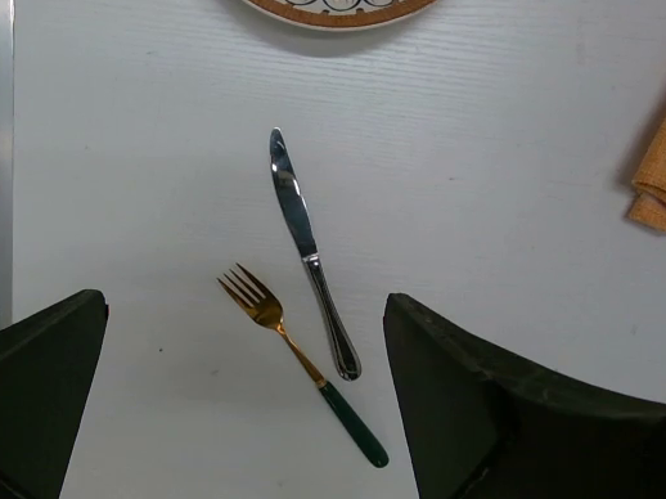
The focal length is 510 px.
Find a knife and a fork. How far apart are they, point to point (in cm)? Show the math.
Knife: pixel (288, 190), depth ≈ 34.5 cm
Fork: pixel (248, 292), depth ≈ 36.2 cm
Gap in the image plane ≈ 7.6 cm
Depth gap = 36.2 - 34.5 = 1.7 cm
Distance = sqrt(gap in the image plane^2 + depth gap^2) = sqrt(7.6^2 + 1.7^2) = 7.8 cm
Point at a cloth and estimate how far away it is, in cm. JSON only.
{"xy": [657, 208], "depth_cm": 32.7}
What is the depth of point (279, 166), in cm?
34.3
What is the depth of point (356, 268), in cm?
35.5
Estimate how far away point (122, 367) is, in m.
0.380
